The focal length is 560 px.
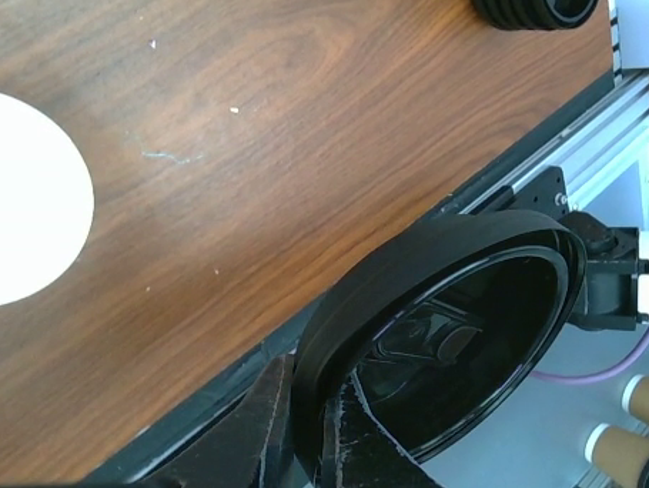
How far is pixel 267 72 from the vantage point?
0.39 metres

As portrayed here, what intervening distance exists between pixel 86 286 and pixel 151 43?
0.15 meters

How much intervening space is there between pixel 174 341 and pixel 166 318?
1.9 centimetres

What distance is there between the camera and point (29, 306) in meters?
0.33

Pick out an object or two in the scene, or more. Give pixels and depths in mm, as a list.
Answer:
- round black lid (448, 334): 165 mm

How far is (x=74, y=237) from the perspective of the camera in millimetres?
251

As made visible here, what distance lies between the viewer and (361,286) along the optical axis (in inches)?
4.68

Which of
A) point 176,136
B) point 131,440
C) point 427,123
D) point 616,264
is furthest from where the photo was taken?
point 427,123

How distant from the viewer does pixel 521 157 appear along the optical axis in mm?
567

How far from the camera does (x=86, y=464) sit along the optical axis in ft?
1.23

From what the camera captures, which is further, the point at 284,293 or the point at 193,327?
the point at 284,293

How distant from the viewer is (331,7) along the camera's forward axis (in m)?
0.40

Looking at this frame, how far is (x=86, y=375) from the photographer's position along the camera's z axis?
1.185ft

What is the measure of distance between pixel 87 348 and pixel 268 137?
7.31 inches

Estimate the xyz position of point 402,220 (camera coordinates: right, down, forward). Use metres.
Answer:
(0.069, -0.020, 0.490)

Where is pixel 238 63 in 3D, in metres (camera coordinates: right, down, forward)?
(-0.056, -0.119, 0.372)

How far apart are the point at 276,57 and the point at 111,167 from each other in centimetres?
13.3

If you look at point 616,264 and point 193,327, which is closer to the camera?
point 193,327
